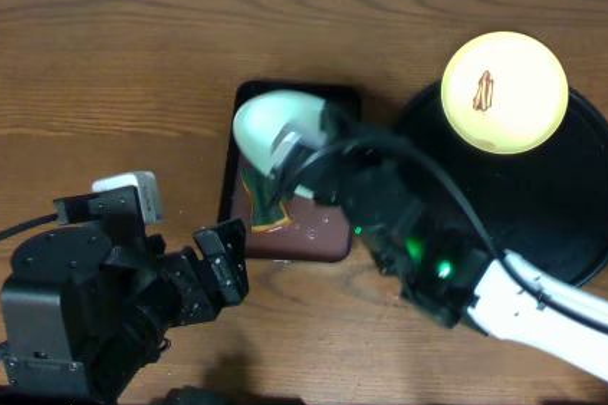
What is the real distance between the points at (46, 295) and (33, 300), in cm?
0.8
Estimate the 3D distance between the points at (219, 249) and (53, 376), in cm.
15.5
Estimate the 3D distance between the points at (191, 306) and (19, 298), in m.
0.16
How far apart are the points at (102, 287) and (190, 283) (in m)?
0.10
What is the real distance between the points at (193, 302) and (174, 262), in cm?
3.8
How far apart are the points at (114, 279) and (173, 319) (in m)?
0.10
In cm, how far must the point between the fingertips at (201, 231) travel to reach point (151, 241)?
4.6
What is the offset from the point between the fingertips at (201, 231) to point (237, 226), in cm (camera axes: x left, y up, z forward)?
-3.9, 0.8, -2.9
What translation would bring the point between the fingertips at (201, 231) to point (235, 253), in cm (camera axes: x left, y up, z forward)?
-3.9, -1.5, -3.8
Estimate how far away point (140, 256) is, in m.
0.51
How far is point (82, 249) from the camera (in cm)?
40.5
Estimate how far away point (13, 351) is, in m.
0.39
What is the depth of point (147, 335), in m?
0.47
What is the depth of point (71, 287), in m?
0.38
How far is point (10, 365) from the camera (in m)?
0.39
